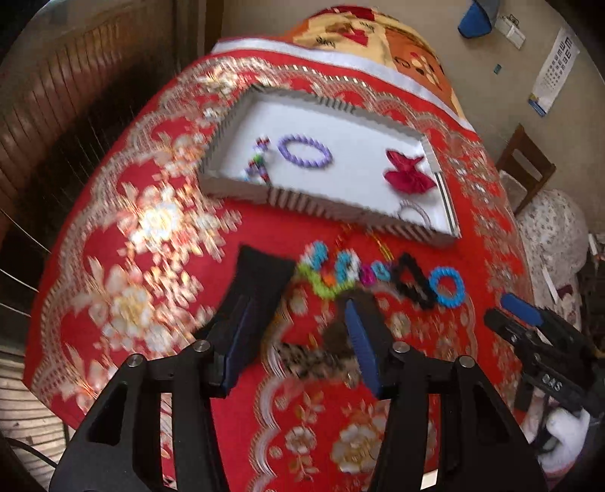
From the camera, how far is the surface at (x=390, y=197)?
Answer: around 29.8 cm
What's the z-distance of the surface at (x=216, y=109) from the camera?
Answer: around 31.7 cm
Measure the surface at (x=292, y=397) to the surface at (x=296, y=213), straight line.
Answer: around 19.0 cm
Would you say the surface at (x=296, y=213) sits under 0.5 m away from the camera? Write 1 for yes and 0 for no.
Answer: 1
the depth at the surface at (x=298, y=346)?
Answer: around 18.6 cm
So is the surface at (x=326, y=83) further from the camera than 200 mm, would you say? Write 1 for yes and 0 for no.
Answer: 1
